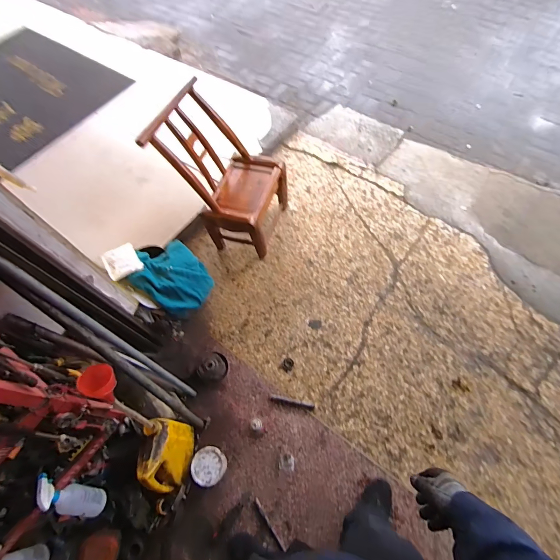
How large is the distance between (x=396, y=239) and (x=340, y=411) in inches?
37.70

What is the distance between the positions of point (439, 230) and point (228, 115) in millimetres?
1505

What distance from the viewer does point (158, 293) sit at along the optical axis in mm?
1376

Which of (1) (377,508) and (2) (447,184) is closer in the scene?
(1) (377,508)

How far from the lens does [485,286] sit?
166.1 centimetres

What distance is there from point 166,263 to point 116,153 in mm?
967

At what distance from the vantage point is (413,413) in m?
1.393

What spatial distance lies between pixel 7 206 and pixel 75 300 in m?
0.370

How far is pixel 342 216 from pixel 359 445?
3.846ft

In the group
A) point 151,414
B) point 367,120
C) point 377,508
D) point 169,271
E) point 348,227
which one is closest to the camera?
point 377,508

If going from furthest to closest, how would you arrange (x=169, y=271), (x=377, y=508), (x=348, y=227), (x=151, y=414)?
(x=348, y=227), (x=169, y=271), (x=151, y=414), (x=377, y=508)

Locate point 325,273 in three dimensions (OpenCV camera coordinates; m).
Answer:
(0.238, -0.035, 1.693)

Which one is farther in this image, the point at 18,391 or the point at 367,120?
the point at 367,120

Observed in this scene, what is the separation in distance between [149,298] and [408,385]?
118.2 centimetres

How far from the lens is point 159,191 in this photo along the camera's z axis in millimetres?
1967

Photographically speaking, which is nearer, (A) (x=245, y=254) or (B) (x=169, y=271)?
(B) (x=169, y=271)

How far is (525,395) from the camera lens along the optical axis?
4.683 feet

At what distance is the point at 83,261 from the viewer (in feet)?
3.467

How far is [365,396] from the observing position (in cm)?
142.5

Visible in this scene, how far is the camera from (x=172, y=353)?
5.233 feet

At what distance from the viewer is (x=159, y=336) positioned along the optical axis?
1.459 m

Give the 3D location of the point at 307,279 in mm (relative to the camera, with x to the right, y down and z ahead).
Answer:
(140, -5, 1680)

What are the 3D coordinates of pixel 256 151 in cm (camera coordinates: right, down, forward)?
(-14.4, -79.2, 201.8)
